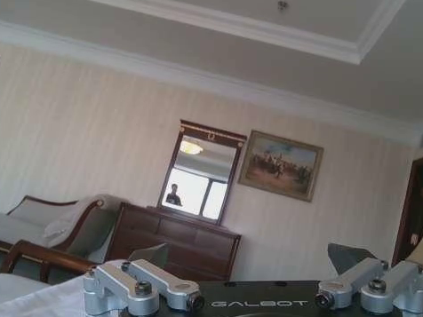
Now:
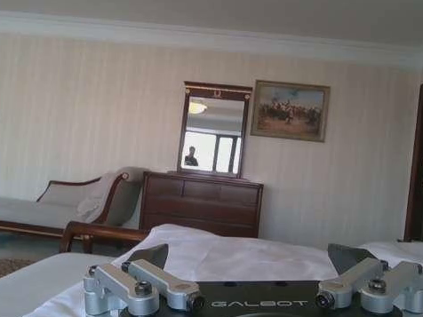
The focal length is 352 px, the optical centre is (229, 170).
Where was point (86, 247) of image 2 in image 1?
[44, 270]
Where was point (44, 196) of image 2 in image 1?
[16, 211]
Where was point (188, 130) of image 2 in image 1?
[175, 167]
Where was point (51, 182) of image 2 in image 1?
[26, 197]
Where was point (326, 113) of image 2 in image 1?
[316, 173]
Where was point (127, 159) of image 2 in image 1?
[109, 187]
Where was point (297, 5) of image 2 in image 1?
[300, 65]
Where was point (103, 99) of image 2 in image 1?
[97, 124]
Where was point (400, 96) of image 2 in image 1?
[392, 168]
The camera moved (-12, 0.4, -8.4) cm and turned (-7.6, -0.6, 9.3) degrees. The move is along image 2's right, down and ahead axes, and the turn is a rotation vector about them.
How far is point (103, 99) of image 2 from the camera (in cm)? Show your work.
In image 1: (97, 124)
Lens distortion: small
With the camera's turn undone = (97, 124) rotated by (7.6, 0.6, -9.3) degrees = (89, 98)
Disparity in x = 89 − 103 = -14 px
Pixels from centre = 89 − 229 = -140 px
Depth = (focal length × move right − pixels from centre × move ahead) ÷ disparity = (352 × (-12) − (-140) × (-8.4)) ÷ (-14) = (-4224 − 1176) ÷ (-14) = -5400 ÷ (-14) = 385.7 cm
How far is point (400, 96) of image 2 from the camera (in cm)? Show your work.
In image 1: (392, 168)
Lens distortion: small
With the camera's turn undone = (392, 168) rotated by (7.6, 0.6, -9.3) degrees = (393, 94)
Disparity in x = 393 − 400 = -7 px, too small to triangulate
Depth ≈ 367.2 cm
